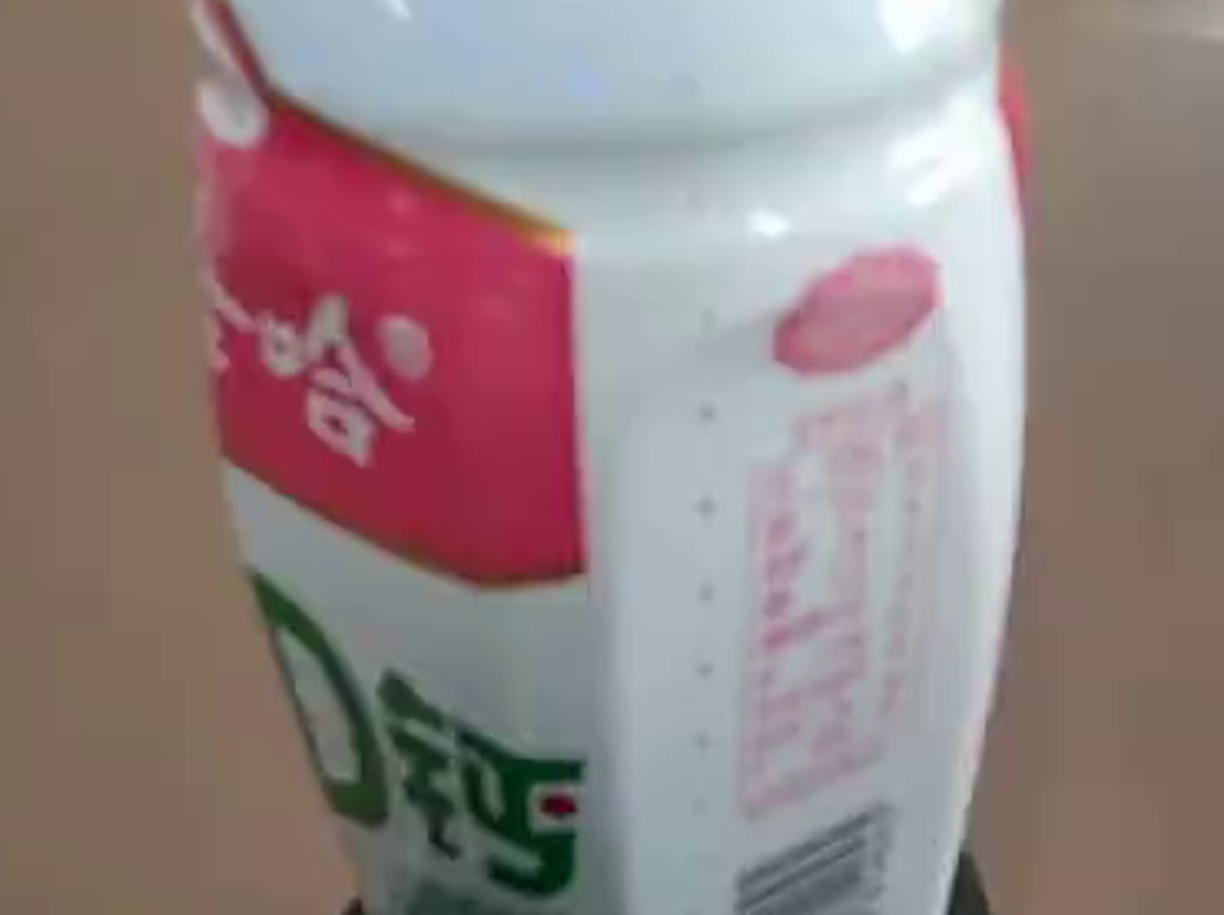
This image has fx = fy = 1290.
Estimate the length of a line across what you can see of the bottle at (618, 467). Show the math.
True size ≈ 5.0 cm
Endpoints: (227, 467), (1016, 467)
Apparent size = 1016 - 227 = 789 px
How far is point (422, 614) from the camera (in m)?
0.075
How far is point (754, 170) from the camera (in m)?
0.064
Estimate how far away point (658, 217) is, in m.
0.063
